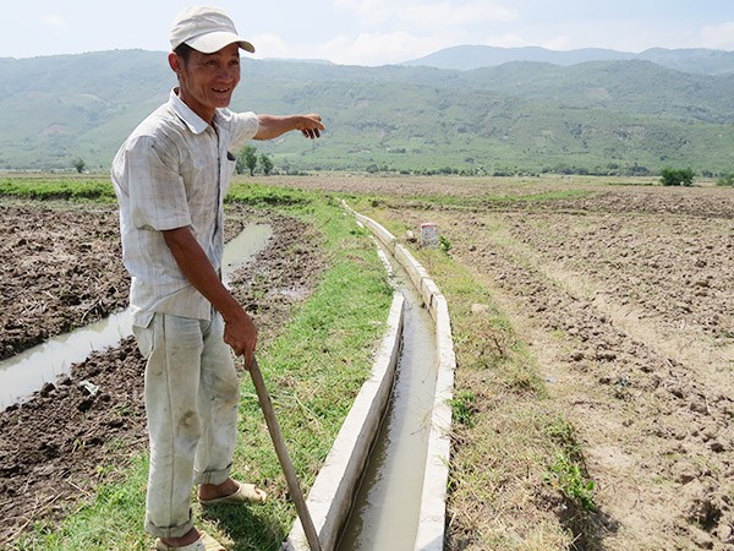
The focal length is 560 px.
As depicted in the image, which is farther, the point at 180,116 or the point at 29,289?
the point at 29,289

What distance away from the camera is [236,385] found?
303cm

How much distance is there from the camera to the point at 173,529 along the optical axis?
2725mm

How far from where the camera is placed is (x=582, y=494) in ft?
11.5

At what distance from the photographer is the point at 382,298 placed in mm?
7773

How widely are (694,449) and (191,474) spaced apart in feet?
11.7

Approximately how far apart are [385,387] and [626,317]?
394 centimetres

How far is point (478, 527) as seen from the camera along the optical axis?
329 cm

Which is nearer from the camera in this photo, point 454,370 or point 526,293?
point 454,370

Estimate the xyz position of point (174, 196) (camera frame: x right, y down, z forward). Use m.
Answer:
(-0.79, -0.32, 2.28)

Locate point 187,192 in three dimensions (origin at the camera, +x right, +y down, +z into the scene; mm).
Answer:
(-788, -363, 2449)

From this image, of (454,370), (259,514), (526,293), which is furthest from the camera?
(526,293)

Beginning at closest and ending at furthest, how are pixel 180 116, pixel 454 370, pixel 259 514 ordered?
pixel 180 116
pixel 259 514
pixel 454 370

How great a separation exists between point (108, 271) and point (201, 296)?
890cm

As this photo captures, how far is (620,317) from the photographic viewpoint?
7.45 meters

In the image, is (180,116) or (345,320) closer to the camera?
(180,116)

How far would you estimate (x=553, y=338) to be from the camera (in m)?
6.60

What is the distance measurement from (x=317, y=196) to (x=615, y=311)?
1735 centimetres

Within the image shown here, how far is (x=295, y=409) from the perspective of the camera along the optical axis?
14.8 feet

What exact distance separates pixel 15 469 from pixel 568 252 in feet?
34.1

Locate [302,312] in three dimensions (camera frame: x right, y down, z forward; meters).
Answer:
(-0.85, 0.49, 7.34)

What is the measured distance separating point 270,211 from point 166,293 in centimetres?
1904

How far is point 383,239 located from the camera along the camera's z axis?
45.3 ft
